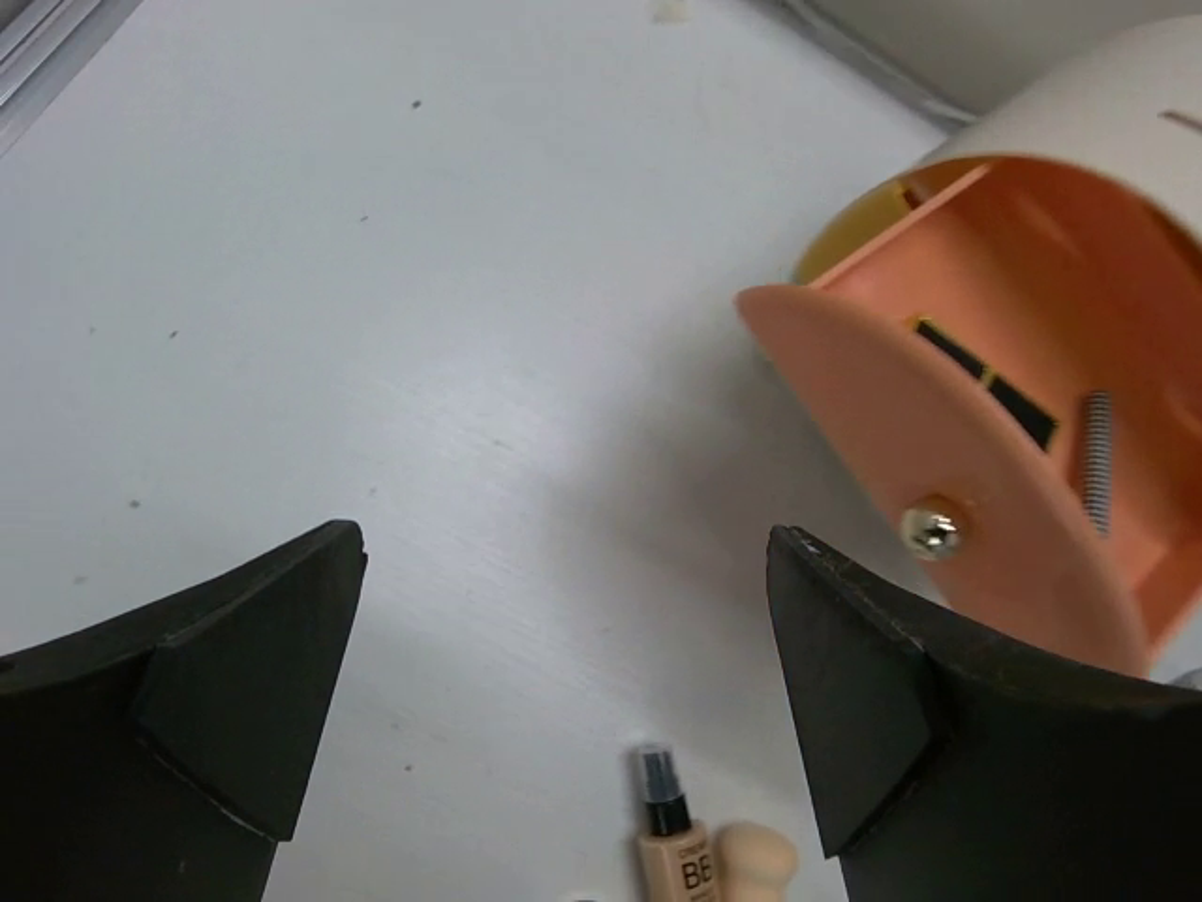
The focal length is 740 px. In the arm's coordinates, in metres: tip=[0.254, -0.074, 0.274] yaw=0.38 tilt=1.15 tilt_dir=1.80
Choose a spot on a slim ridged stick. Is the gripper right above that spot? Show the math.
Slim ridged stick: pixel (1095, 461)
Where the gripper would land: (423, 604)
Gap right in the picture: about 0.253 m
Gap up in the picture: about 0.053 m
Picture right, in the arm's axes = (cos(yaw), sin(yaw)) = (cos(0.38), sin(0.38)) = (0.929, 0.371)
Picture up, in the arm's axes = (-sin(yaw), cos(yaw)) = (-0.371, 0.929)
Move = gap right * picture right + gap up * picture up = 0.253 * (0.929, 0.371) + 0.053 * (-0.371, 0.929) = (0.215, 0.143) m
New position = tip + move = (0.254, -0.074) + (0.215, 0.143) = (0.469, 0.069) m
Length of the move = sqrt(0.215^2 + 0.143^2) = 0.258 m
Lined up (within 0.02 m)? 0.258 >= 0.02, so no
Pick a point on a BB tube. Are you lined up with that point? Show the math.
BB tube: pixel (667, 855)
Where the gripper would land: (423, 604)
Gap right in the picture: about 0.124 m
Gap up in the picture: about -0.125 m
Picture right, in the arm's axes = (cos(yaw), sin(yaw)) = (cos(0.38), sin(0.38)) = (0.929, 0.371)
Picture up, in the arm's axes = (-sin(yaw), cos(yaw)) = (-0.371, 0.929)
Move = gap right * picture right + gap up * picture up = 0.124 * (0.929, 0.371) + (-0.125) * (-0.371, 0.929) = (0.162, -0.070) m
New position = tip + move = (0.254, -0.074) + (0.162, -0.070) = (0.416, -0.144) m
Length of the move = sqrt(0.162^2 + (-0.070)^2) = 0.176 m
Lined up (within 0.02 m)? 0.176 >= 0.02, so no
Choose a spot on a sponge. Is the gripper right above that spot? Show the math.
Sponge: pixel (761, 865)
Where the gripper would land: (423, 604)
Gap right in the picture: about 0.178 m
Gap up in the picture: about -0.135 m
Picture right, in the arm's axes = (cos(yaw), sin(yaw)) = (cos(0.38), sin(0.38)) = (0.929, 0.371)
Picture up, in the arm's axes = (-sin(yaw), cos(yaw)) = (-0.371, 0.929)
Move = gap right * picture right + gap up * picture up = 0.178 * (0.929, 0.371) + (-0.135) * (-0.371, 0.929) = (0.215, -0.059) m
New position = tip + move = (0.254, -0.074) + (0.215, -0.059) = (0.469, -0.133) m
Length of the move = sqrt(0.215^2 + (-0.059)^2) = 0.223 m
Lined up (within 0.02 m)? 0.223 >= 0.02, so no
